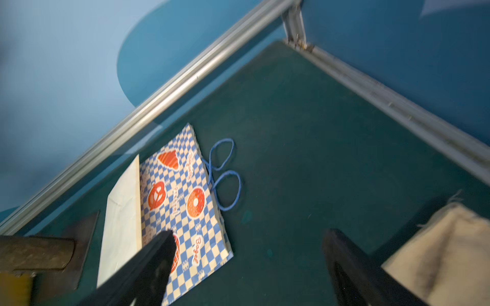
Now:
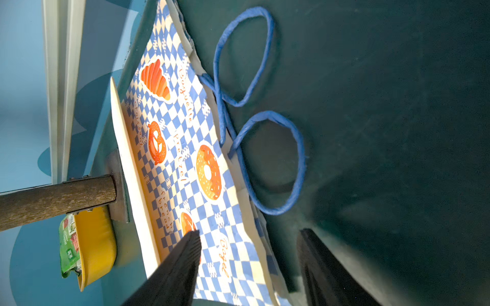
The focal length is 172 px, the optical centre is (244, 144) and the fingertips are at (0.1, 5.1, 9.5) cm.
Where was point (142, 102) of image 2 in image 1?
[153, 170]
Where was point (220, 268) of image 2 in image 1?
[192, 260]
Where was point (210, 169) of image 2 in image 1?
[198, 199]
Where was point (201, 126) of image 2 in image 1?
[196, 179]
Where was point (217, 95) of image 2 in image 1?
[209, 166]
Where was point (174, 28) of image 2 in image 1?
[192, 138]
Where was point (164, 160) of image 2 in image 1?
[161, 205]
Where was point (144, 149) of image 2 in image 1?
[143, 201]
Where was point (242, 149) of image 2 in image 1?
[216, 188]
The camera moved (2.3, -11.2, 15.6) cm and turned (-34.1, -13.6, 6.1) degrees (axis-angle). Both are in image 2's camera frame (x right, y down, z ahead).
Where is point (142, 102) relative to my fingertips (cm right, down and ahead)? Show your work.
Same point in image 1: (153, 170)
Lens distortion: small
With the camera's turn undone = (153, 170) rotated by (34.1, 13.6, -6.1) degrees = (194, 72)
Disparity in x = 194 - 142 = 52 px
Pixels from centre = 194 - 244 = -50 px
Depth = (focal length * move right - pixels from centre * move ahead) / disparity = (172 * 2.3 - (-50) * 15.6) / 52 = (395.6 - (-780)) / 52 = 1175.6 / 52 = 22.6 cm
Right of the camera ≈ -13.5 cm
Down from the camera ≈ -5.3 cm
Offset = (right, down, depth) - fingertips = (-13.5, -5.3, 22.6) - (0.1, 5.1, 9.5) = (-13.6, -10.4, 13.1) cm
Would closing now pinch that exact spot? no
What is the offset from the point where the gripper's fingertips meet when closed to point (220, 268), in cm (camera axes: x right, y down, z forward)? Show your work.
Same point in image 1: (192, 260)
Lens distortion: small
With the camera's turn undone = (192, 260) rotated by (34.1, 13.6, -6.1) degrees = (245, 144)
Disparity in y = 144 - 268 = -124 px
Pixels from centre = 144 - 144 = 0 px
Depth = (focal length * move down - pixels from centre * move ahead) / disparity = (172 * (-11.2) - 0 * 15.6) / (-124) = (-1926.4 - 0) / (-124) = -1926.4 / (-124) = 15.5 cm
Right of the camera ≈ -2.3 cm
Down from the camera ≈ 10.5 cm
Offset = (right, down, depth) - fingertips = (-2.3, 10.5, 15.5) - (0.1, 5.1, 9.5) = (-2.4, 5.4, 6.0) cm
Would closing now pinch that exact spot? no
